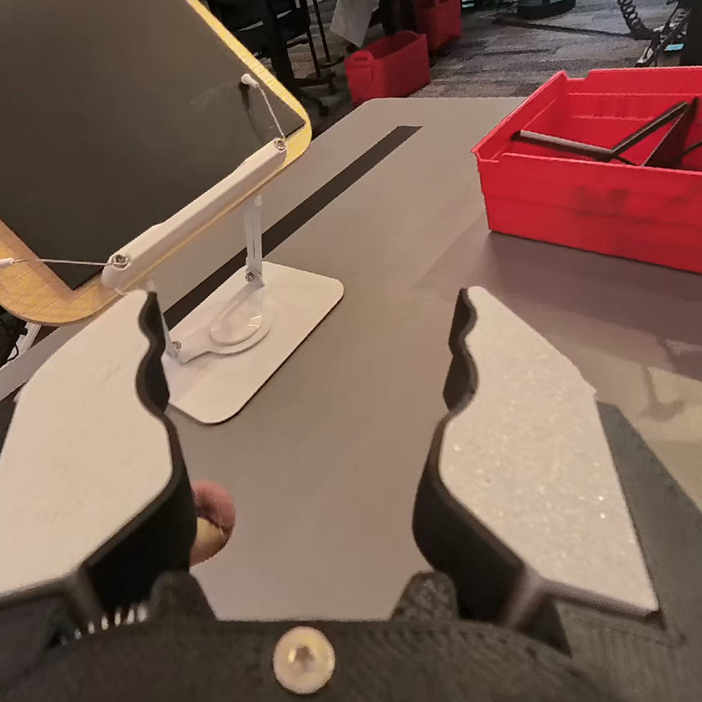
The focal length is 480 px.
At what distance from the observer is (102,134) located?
0.375 m

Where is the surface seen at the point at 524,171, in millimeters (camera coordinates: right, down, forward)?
(166, -179, 480)

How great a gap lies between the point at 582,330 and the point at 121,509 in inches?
17.49

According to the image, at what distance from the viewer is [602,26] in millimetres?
2920

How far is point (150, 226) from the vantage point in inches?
14.53

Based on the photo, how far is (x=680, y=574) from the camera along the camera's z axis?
0.216ft

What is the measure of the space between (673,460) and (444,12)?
12.076ft

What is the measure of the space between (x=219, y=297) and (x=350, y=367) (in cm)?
21.9

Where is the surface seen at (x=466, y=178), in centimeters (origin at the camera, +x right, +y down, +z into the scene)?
(15.4, -24.2, 66.9)

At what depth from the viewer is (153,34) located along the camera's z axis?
0.428m

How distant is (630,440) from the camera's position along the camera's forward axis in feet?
0.276

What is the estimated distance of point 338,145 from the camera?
845 millimetres

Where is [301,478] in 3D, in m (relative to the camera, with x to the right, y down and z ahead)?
(-0.043, 0.101, 0.396)

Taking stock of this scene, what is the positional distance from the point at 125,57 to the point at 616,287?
1.643ft

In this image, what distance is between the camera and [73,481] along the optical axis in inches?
2.74

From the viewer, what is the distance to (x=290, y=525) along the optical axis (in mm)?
369
